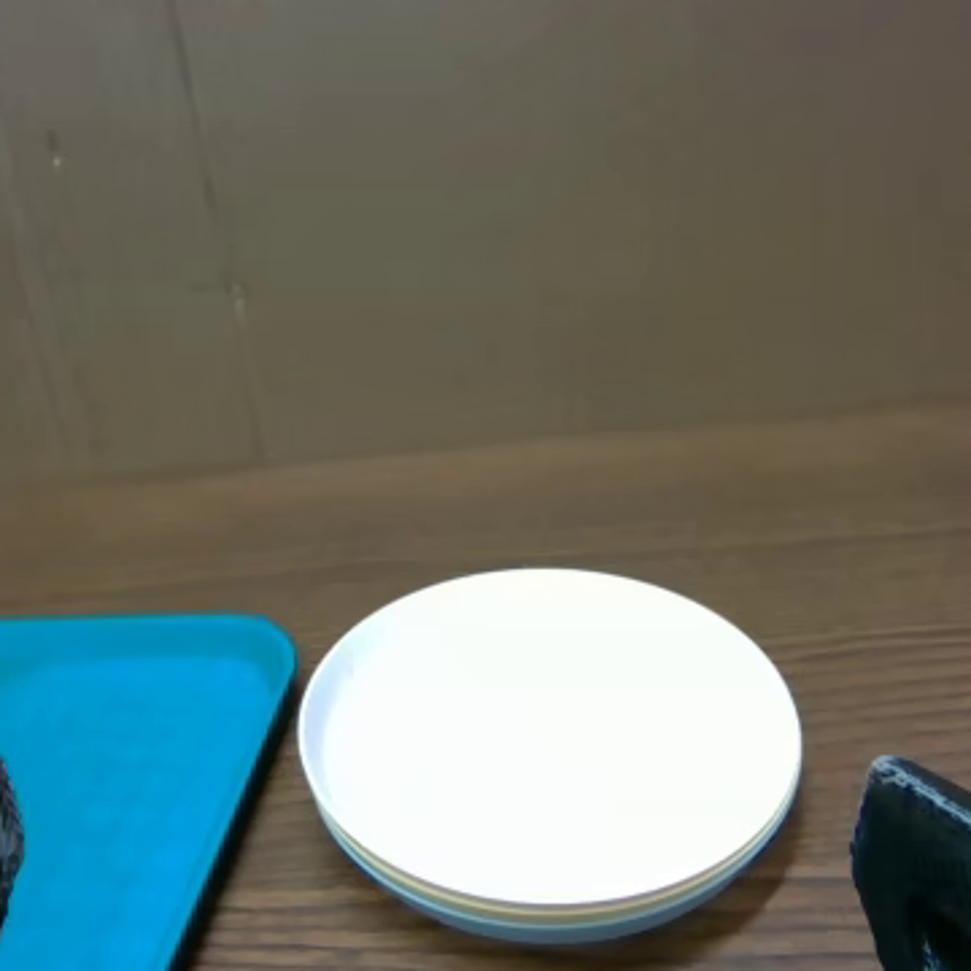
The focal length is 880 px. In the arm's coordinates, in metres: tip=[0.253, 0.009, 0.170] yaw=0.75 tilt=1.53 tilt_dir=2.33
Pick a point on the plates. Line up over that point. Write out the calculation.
Plates: at (548, 743)
Going straight down, the gripper lands: below the image
Offset right in the image: about 0.023 m
Offset up in the image: about 0.189 m
Image right, in the arm's axes = (cos(yaw), sin(yaw)) = (cos(0.75), sin(0.75)) = (0.732, 0.682)
Image up, in the arm's axes = (-sin(yaw), cos(yaw)) = (-0.682, 0.732)
Move = offset right * image right + offset up * image up = 0.023 * (0.732, 0.682) + 0.189 * (-0.682, 0.732) = (-0.112, 0.154) m
New position = tip + move = (0.253, 0.009) + (-0.112, 0.154) = (0.141, 0.163) m
Distance to move = sqrt((-0.112)^2 + 0.154^2) = 0.190 m
Lined up already (within 0.02 m)? 0.190 >= 0.02, so no
